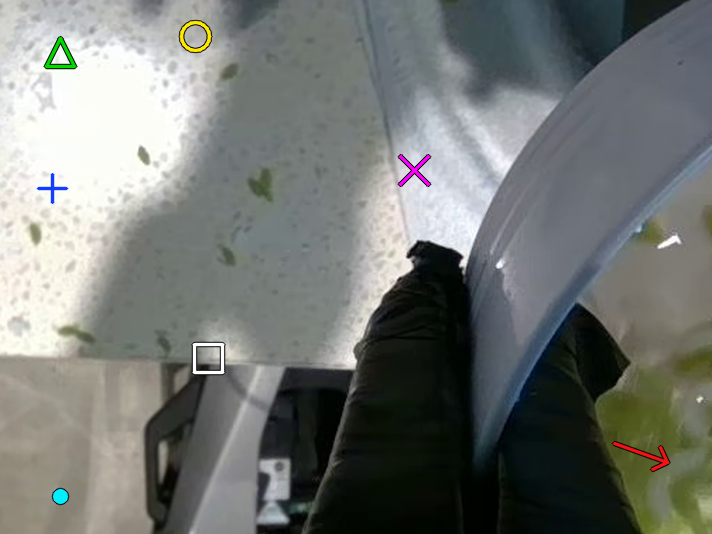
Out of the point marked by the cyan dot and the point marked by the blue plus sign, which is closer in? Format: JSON {"estimate": "point marked by the blue plus sign"}
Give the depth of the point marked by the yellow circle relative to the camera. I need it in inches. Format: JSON {"estimate_in": 14.2}
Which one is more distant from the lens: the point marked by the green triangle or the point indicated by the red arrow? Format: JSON {"estimate": "point marked by the green triangle"}
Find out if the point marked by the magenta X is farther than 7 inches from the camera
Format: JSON {"estimate": true}
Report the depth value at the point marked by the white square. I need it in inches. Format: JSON {"estimate_in": 16.1}
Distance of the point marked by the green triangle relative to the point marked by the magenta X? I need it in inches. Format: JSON {"estimate_in": 5.7}
